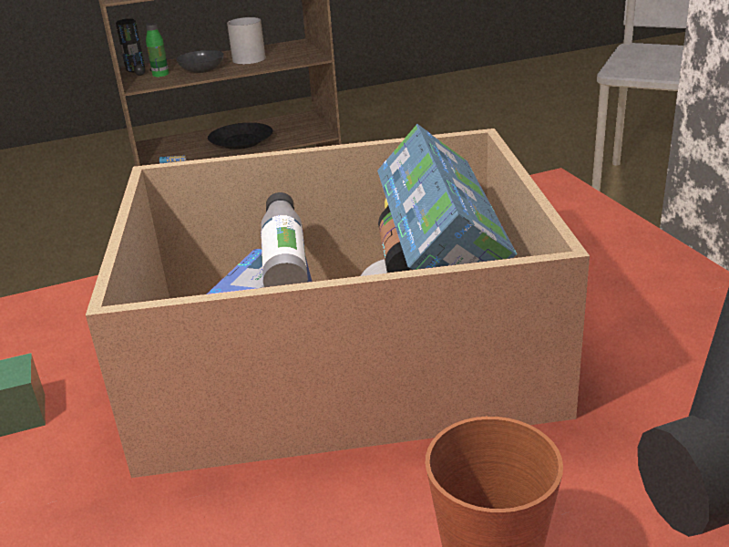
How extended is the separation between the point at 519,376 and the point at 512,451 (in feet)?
0.432

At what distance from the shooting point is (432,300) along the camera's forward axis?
664mm

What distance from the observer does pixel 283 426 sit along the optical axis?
2.330 ft

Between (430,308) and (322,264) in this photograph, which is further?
(322,264)

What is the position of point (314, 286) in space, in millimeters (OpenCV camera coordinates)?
(-39, 10, 648)

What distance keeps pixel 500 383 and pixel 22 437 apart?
450mm

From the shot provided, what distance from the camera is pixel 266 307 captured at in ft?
2.129

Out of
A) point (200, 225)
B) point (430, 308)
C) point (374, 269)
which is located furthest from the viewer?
point (200, 225)

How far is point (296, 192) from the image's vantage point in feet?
3.013

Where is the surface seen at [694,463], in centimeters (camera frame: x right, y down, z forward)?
(18.3, 10.5, 45.4)

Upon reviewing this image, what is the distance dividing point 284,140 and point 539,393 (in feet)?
5.673

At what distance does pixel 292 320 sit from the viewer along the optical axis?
0.658 meters

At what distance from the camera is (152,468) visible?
2.349 feet

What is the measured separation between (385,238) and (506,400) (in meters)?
0.209

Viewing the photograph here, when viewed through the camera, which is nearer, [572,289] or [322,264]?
[572,289]

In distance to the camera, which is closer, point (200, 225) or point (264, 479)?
point (264, 479)

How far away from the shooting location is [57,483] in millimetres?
718

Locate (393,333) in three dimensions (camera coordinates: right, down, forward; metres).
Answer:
(0.024, 0.049, 0.676)

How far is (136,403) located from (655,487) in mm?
409

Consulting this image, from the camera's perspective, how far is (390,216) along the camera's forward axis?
847 millimetres

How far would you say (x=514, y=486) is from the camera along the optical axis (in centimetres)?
60.2

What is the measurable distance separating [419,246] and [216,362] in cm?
19.7

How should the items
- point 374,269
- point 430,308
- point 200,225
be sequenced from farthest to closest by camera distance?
point 200,225 > point 374,269 > point 430,308
